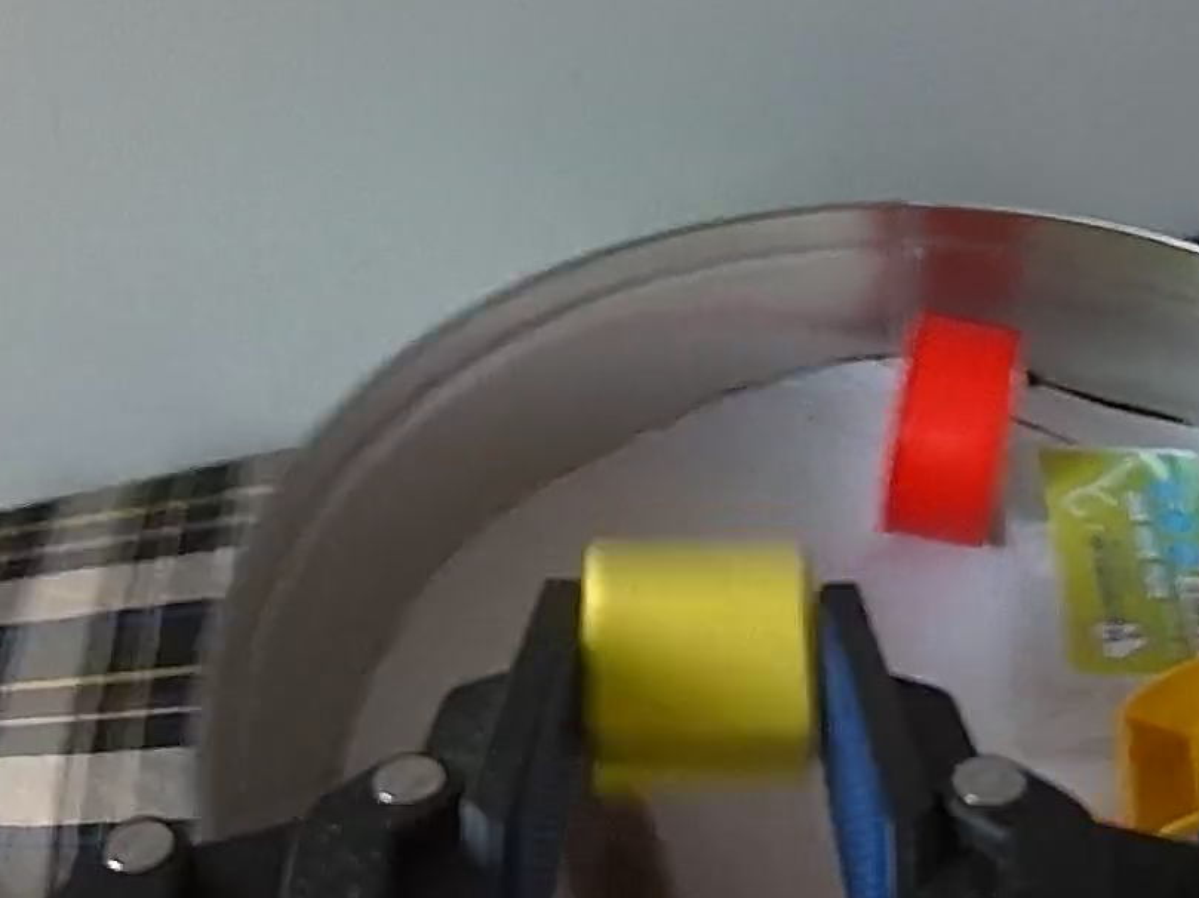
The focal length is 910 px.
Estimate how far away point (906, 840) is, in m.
0.072
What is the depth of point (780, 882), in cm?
14.9
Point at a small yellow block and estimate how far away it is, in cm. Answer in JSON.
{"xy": [694, 630], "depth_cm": 9.9}
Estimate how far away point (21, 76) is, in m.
0.203
